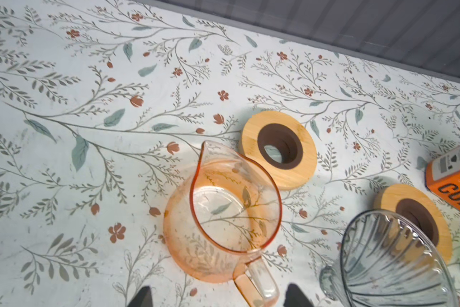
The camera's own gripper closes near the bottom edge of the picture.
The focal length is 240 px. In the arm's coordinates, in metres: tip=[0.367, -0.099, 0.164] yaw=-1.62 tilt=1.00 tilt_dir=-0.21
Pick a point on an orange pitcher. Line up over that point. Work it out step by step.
Orange pitcher: pixel (223, 217)
Where the gripper would land: (177, 305)
Error right in the image ≈ 0.044 m
Error up in the image ≈ 0.079 m
Image right, in the arm's axes = (cos(yaw), sin(yaw)) = (cos(-1.62), sin(-1.62)) = (-0.049, -0.999)
Image up, in the arm's axes = (-sin(yaw), cos(yaw)) = (0.999, -0.049)
Move = error right × image right + error up × image up = 0.044 × (-0.049, -0.999) + 0.079 × (0.999, -0.049) = (0.077, -0.048) m
Target = tip + move = (0.367, -0.099) + (0.077, -0.048) = (0.444, -0.147) m
Length of the move = √(0.077² + (-0.048)²) = 0.091 m
Lined up already (within 0.02 m)? 0.091 ≥ 0.02, so no
